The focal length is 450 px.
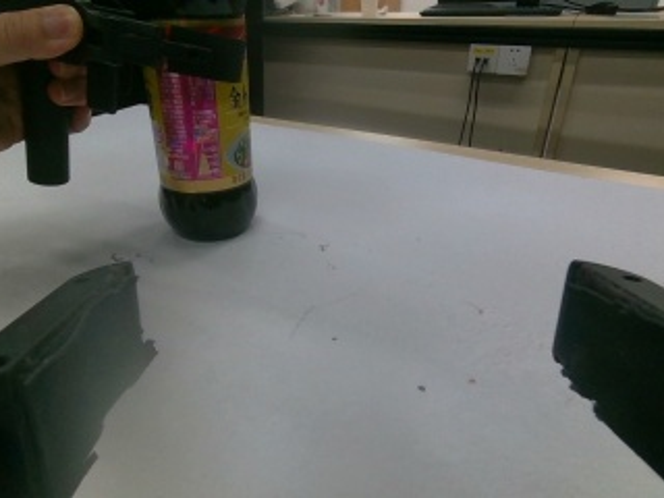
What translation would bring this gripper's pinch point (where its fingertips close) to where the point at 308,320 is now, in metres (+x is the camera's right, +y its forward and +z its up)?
(-0.014, 0.112, -0.029)

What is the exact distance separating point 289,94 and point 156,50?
1626mm

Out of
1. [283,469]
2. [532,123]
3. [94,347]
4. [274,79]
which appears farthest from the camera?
[274,79]

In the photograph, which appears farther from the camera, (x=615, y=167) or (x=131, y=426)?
(x=615, y=167)

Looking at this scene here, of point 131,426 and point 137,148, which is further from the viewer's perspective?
point 137,148

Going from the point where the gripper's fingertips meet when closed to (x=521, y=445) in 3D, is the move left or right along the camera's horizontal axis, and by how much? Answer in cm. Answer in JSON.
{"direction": "right", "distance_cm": 6.5}

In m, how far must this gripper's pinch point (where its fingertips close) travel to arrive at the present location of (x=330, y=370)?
0.10

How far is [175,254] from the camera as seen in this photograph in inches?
11.07

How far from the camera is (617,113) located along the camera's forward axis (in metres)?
1.32

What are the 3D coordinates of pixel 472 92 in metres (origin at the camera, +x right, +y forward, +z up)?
(0.440, 1.449, 0.496)

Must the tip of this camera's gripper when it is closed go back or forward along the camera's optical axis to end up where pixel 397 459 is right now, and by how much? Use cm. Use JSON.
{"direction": "forward", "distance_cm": 4.6}

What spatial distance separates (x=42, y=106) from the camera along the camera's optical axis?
24.2 cm

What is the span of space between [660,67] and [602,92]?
0.13 metres

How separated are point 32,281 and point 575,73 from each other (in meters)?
1.47

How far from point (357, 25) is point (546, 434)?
154.7cm

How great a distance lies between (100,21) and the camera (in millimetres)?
192

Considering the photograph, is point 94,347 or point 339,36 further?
point 339,36

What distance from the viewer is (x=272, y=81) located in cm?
175.3

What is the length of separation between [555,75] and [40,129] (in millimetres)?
1429

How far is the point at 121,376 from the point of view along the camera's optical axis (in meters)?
0.08

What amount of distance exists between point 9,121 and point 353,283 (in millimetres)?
215

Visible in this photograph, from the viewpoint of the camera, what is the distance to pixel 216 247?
0.29 m

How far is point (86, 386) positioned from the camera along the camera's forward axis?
68 millimetres

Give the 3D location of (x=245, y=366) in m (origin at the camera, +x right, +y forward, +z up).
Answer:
(-0.038, 0.197, -0.052)

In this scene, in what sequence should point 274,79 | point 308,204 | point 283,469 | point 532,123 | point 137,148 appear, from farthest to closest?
point 274,79 > point 532,123 > point 137,148 > point 308,204 > point 283,469

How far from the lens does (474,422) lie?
0.568 ft

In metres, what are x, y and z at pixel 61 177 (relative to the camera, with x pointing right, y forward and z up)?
(-0.165, 0.264, 0.044)
